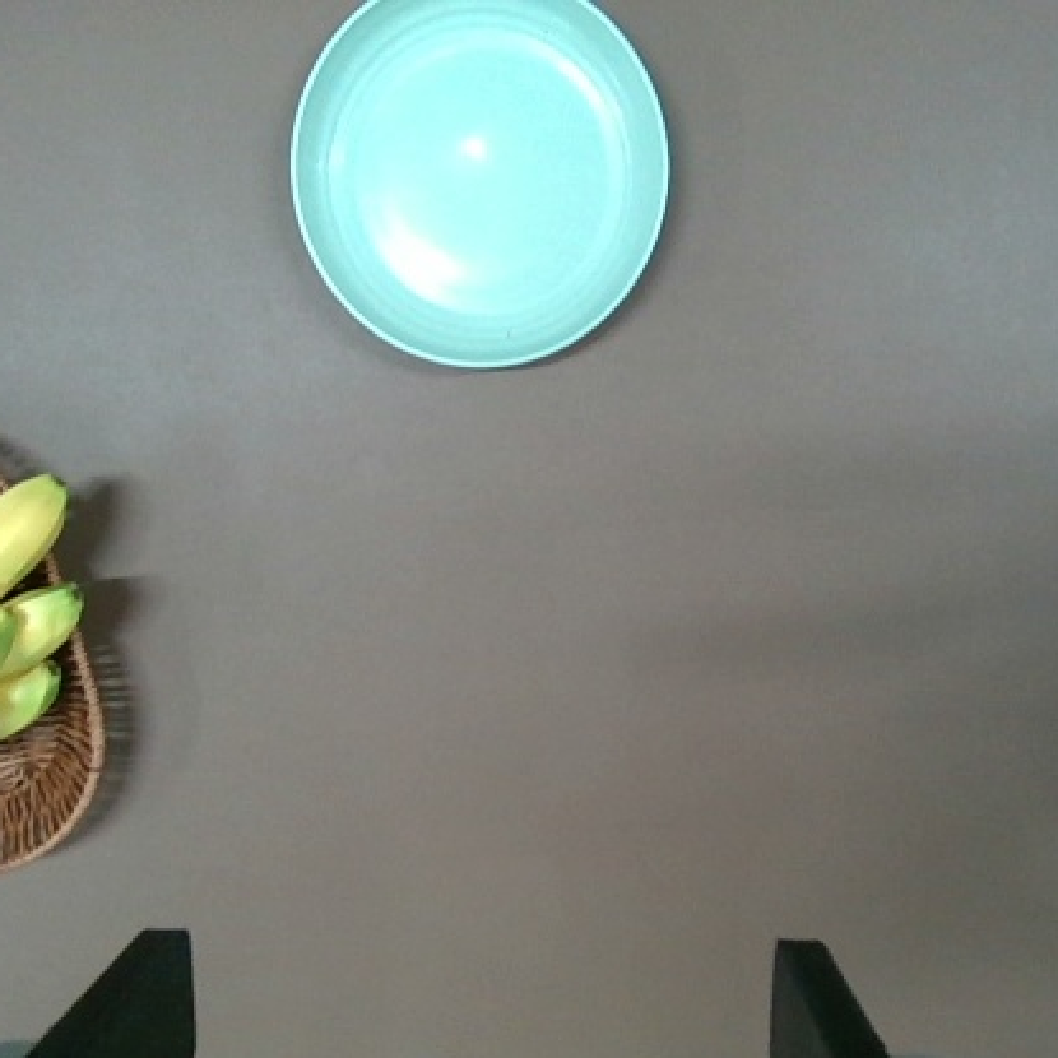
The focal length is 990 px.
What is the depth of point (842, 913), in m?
0.637
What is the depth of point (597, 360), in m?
0.560
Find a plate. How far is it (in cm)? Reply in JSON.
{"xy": [478, 159], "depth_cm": 53.1}
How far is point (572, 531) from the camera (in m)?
0.582
